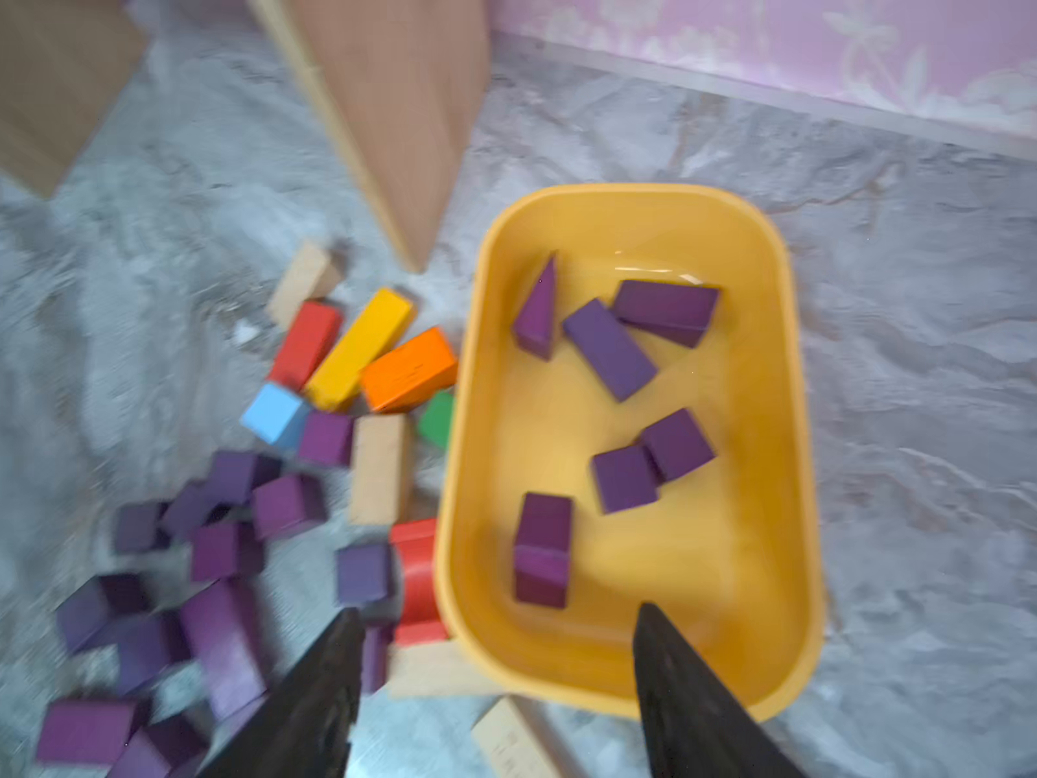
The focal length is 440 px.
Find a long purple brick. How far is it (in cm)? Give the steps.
Position in the image: (622, 365)
Edges: (578, 309), (640, 388)
Size in pixels = √((640 - 578)² + (388 - 309)²) = 100 px
Real size ≈ 6.1 cm
Depth = focal length × real size / size in pixels = 440 × 6.1 / 100 = 26.8 cm
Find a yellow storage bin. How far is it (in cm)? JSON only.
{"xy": [717, 552], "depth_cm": 24.2}
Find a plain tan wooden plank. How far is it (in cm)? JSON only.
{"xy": [13, 74], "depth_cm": 37.3}
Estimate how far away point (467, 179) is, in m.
0.353
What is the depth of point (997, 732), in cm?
20.6
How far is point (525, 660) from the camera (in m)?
0.200
